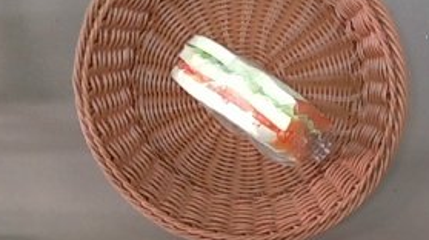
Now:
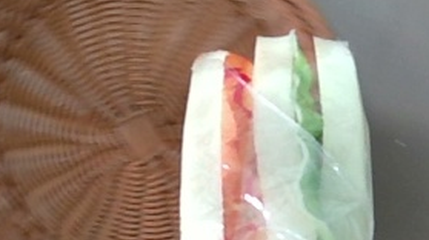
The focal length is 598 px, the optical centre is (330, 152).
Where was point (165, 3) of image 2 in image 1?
out of view
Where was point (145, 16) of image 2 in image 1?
[221, 4]
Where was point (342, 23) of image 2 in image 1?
out of view
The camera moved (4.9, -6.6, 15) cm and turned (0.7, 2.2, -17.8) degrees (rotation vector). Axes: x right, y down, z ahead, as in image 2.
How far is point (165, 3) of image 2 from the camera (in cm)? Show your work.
In image 1: out of view, so can't triangulate
Depth by eye ≈ 39.8 cm
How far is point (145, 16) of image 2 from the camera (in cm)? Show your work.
In image 1: (221, 4)
Lens distortion: small
With the camera's turn undone = (221, 4) rotated by (-0.7, -2.2, 17.8) degrees = (248, -19)
Shift in x = 248 - 145 = 103 px
Pixels from centre = 248 - 330 = -82 px
Depth = (focal length * move right - pixels from centre * move ahead) / shift = (598 * 4.9 - (-82) * 15) / 103 = (2930.2 - (-1230)) / 103 = 4160.2 / 103 = 40.4 cm
